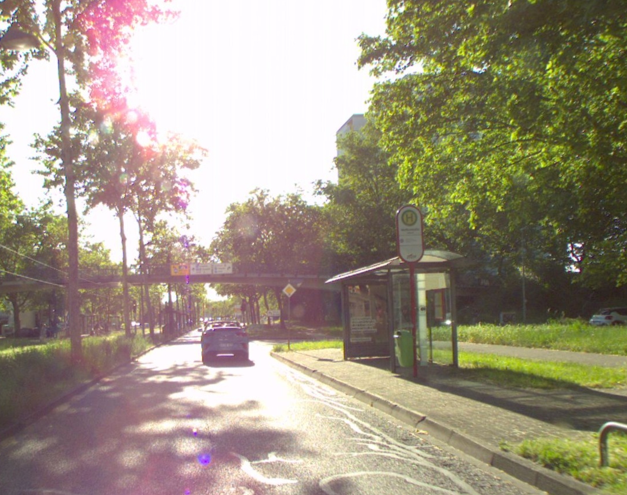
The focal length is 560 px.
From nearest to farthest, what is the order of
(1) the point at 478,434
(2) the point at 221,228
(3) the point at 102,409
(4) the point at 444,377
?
(1) the point at 478,434 < (3) the point at 102,409 < (4) the point at 444,377 < (2) the point at 221,228

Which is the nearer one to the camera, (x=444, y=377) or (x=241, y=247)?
(x=444, y=377)

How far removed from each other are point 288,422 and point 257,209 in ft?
190

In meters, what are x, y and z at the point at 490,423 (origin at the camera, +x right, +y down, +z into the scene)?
(2.06, 2.13, 7.27)

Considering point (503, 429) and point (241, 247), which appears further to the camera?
point (241, 247)

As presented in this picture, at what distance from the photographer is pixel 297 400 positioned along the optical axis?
10.3 m

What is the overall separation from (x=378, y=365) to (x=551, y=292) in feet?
142

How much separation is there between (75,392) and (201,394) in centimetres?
265

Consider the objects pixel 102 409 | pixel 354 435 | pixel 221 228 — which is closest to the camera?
pixel 354 435

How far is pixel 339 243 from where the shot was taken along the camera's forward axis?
60.8 meters

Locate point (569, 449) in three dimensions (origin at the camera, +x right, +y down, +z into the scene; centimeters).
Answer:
(228, 185, 565)

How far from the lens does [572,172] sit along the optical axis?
1160 inches

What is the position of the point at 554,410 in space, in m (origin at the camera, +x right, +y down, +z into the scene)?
(3.01, 2.12, 7.99)

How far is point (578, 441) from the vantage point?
599 cm

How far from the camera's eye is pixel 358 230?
5905 cm

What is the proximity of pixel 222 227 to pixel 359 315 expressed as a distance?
171 ft

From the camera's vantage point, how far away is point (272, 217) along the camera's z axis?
61882 mm

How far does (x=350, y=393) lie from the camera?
11197 millimetres

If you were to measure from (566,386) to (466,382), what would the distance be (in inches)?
62.6

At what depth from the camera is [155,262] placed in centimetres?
5744

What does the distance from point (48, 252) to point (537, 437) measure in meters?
61.5

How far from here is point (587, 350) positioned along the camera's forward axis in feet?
54.4

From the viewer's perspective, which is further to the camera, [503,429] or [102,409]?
[102,409]
